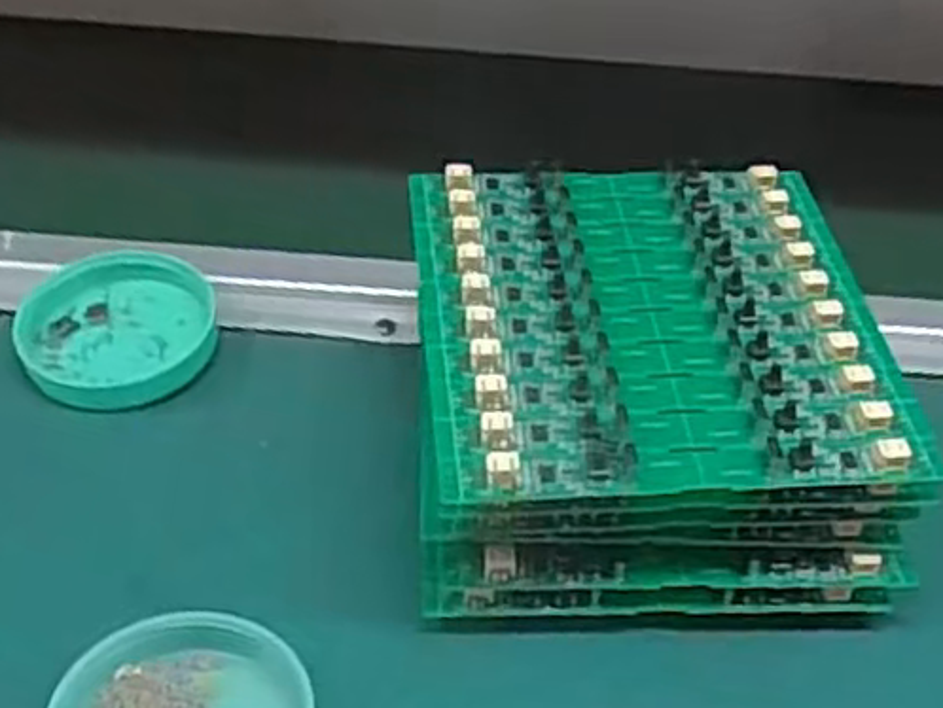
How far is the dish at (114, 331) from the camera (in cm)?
42.3
